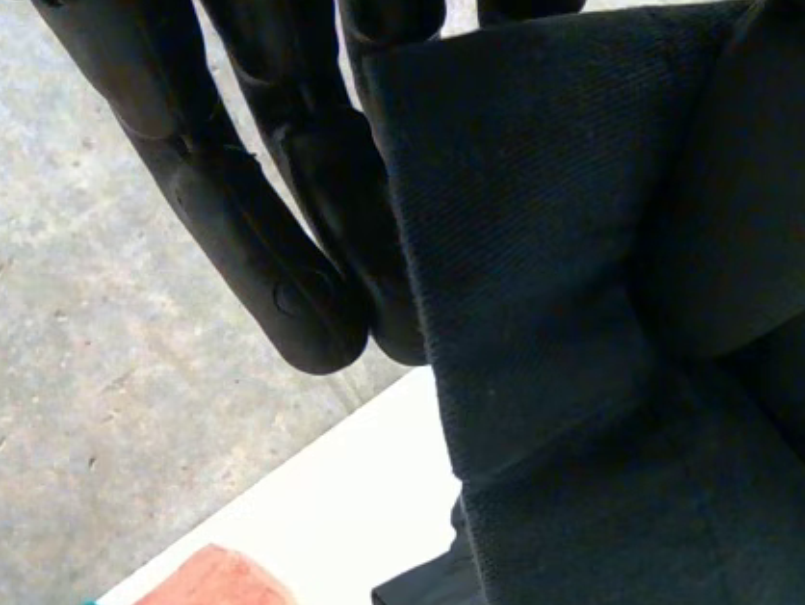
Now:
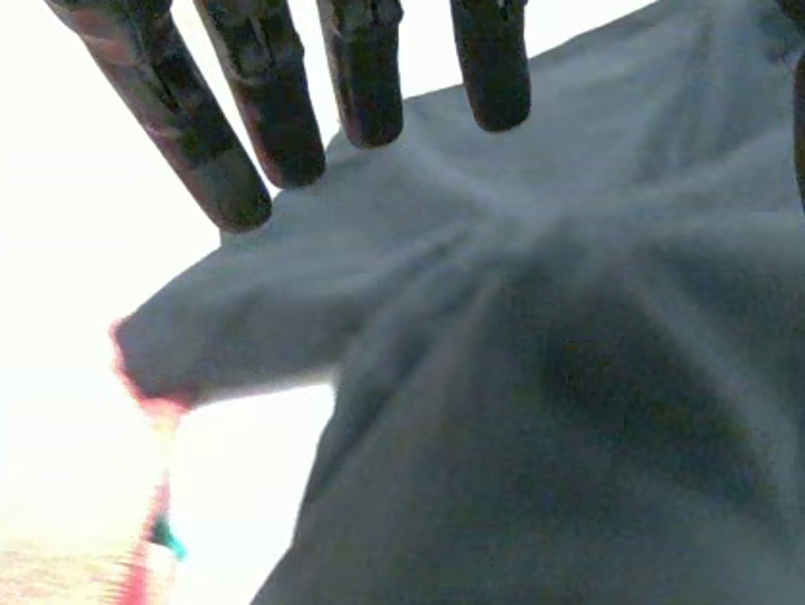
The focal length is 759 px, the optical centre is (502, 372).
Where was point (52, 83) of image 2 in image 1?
[197, 356]
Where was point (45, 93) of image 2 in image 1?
[191, 364]
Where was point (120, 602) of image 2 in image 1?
out of view
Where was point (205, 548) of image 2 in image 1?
out of view
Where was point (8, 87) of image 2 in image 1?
[164, 362]
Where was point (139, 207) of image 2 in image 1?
[259, 447]
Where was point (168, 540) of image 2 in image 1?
out of view
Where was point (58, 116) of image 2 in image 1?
[200, 381]
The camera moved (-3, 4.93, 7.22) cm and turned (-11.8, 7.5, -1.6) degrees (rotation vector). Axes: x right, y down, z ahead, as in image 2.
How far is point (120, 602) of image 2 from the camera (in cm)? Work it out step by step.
Same point in image 1: out of view, so can't triangulate
Depth by eye ≈ 23.1 cm
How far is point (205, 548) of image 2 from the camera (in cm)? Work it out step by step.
Same point in image 1: out of view, so can't triangulate
Depth by eye ≈ 26.8 cm
